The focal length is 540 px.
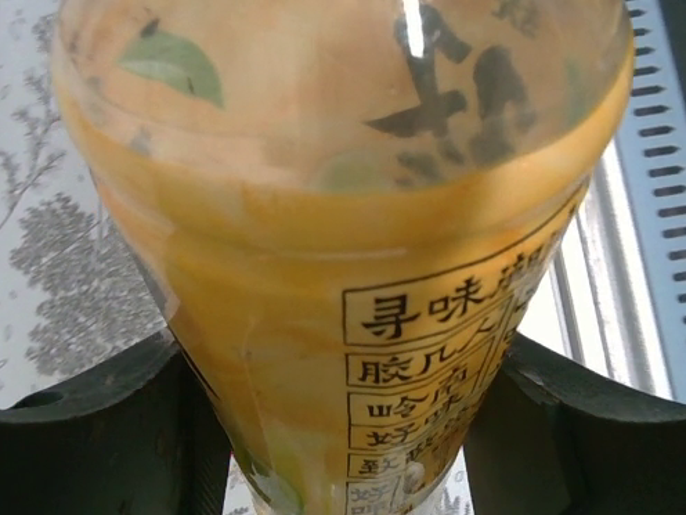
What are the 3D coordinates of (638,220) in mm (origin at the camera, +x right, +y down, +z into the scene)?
(154, -19, 281)

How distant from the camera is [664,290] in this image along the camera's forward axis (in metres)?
0.28

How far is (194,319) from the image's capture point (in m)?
0.06

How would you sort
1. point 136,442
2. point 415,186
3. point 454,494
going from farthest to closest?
point 454,494, point 136,442, point 415,186

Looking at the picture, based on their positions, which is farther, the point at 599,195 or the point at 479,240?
the point at 599,195

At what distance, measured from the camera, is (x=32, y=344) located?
0.28 meters

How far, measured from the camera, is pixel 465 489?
27.2 cm

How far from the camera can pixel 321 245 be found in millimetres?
49

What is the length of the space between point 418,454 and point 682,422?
0.192ft

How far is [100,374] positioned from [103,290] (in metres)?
0.21

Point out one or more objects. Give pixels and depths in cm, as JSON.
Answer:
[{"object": "amber bottle", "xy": [320, 258], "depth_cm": 5.0}]

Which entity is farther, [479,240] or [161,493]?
[161,493]

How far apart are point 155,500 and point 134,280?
21.6 centimetres

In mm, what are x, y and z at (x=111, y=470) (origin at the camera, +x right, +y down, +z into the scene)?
(-28, 26, 67)

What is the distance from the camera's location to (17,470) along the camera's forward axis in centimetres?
5.2

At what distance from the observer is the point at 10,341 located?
281 millimetres

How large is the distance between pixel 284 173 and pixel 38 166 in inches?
11.46

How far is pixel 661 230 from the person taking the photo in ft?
0.92
